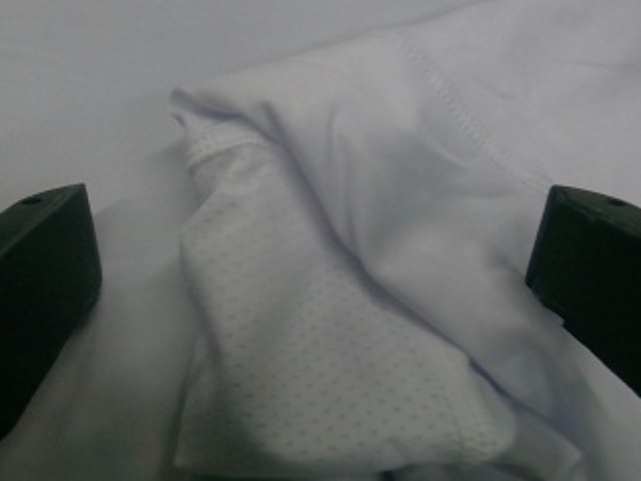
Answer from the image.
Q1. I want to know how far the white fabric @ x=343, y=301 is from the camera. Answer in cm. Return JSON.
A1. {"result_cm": 7.9}

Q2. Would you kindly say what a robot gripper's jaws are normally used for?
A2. Grasping and holding objects.

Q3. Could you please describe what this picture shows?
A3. A close-up of crumpled, pale fabric with stitched seams and a patch of dotted mesh, with a dark gripper finger at each side.

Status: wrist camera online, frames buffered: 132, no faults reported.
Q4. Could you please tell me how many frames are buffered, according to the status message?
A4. 132 frames.

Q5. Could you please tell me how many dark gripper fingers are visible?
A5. Two gripper fingers.

